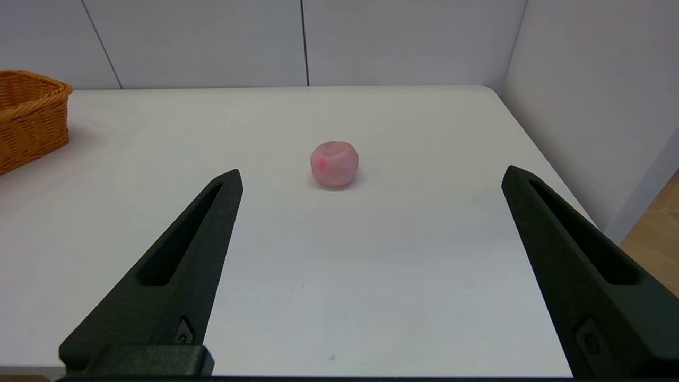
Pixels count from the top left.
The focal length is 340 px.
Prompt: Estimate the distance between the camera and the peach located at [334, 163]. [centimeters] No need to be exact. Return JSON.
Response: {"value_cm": 40}

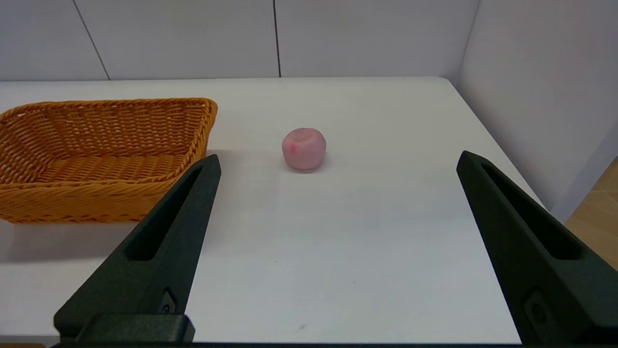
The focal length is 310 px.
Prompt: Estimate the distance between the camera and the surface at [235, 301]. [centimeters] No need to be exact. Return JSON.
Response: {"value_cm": 29}

